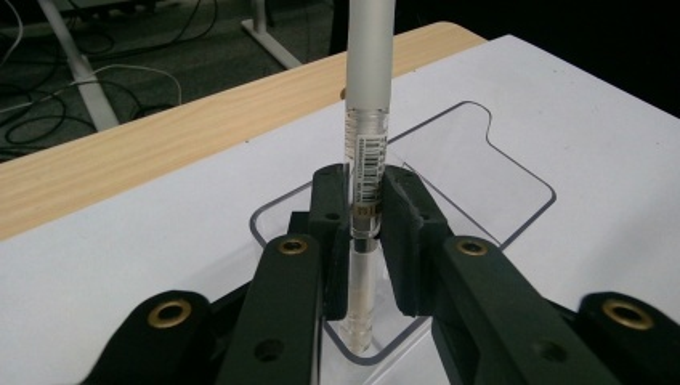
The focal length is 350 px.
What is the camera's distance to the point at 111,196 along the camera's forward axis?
0.261m

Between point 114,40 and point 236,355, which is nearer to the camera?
point 236,355

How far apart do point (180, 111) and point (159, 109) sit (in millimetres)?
1069

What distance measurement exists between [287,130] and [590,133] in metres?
0.293

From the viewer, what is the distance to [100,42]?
58.20 inches

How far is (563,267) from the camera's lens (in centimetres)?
23.7

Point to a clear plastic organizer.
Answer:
(514, 164)

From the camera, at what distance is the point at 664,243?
10.20 inches

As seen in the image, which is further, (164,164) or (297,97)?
(297,97)

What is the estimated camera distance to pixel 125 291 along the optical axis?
198mm

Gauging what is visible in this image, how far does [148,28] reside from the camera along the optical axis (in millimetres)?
1590

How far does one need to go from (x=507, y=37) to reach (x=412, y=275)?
1.572 ft

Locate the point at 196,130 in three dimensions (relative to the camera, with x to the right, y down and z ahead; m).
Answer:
(-0.130, -0.056, 0.315)

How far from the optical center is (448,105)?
1.125 feet

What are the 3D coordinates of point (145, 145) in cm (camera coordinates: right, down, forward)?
(-16.7, -4.0, 29.8)

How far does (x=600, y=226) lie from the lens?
10.37 inches

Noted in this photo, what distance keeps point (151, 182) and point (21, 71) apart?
1551 millimetres

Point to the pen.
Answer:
(369, 89)

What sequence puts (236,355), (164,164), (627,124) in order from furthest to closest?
(627,124), (164,164), (236,355)
